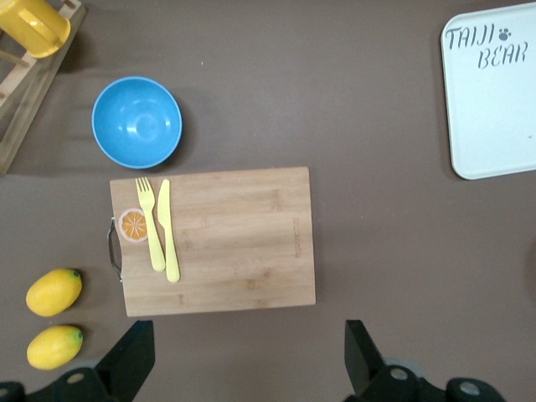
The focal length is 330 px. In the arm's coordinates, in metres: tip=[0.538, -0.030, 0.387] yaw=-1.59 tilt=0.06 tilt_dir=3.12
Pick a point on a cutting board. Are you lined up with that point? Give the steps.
Cutting board: at (243, 225)
Where the gripper would land: (264, 209)
Gap right in the image ≈ -0.036 m
Gap up in the image ≈ -0.027 m
Image right, in the arm's axes = (cos(yaw), sin(yaw)) = (cos(-1.59), sin(-1.59)) = (-0.019, -1.000)
Image up, in the arm's axes = (-sin(yaw), cos(yaw)) = (1.000, -0.019)
Move = gap right · image right + gap up · image up = -0.036 · (-0.019, -1.000) + (-0.027) · (1.000, -0.019) = (-0.026, 0.037) m
New position = tip + move = (0.538, -0.030) + (-0.026, 0.037) = (0.512, 0.007) m
Length of the move = √((-0.026)² + 0.037²) = 0.045 m
Lined up (within 0.02 m)? 0.045 ≥ 0.02, so no
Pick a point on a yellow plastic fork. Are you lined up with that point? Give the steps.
Yellow plastic fork: at (146, 196)
Where the gripper would land: (264, 209)
Gap right in the image ≈ -0.194 m
Gap up in the image ≈ 0.025 m
Image right, in the arm's axes = (cos(yaw), sin(yaw)) = (cos(-1.59), sin(-1.59)) = (-0.019, -1.000)
Image up, in the arm's axes = (-sin(yaw), cos(yaw)) = (1.000, -0.019)
Move = gap right · image right + gap up · image up = -0.194 · (-0.019, -1.000) + 0.025 · (1.000, -0.019) = (0.029, 0.194) m
New position = tip + move = (0.538, -0.030) + (0.029, 0.194) = (0.567, 0.164) m
Length of the move = √(0.029² + 0.194²) = 0.196 m
Lined up (within 0.02 m)? 0.196 ≥ 0.02, so no
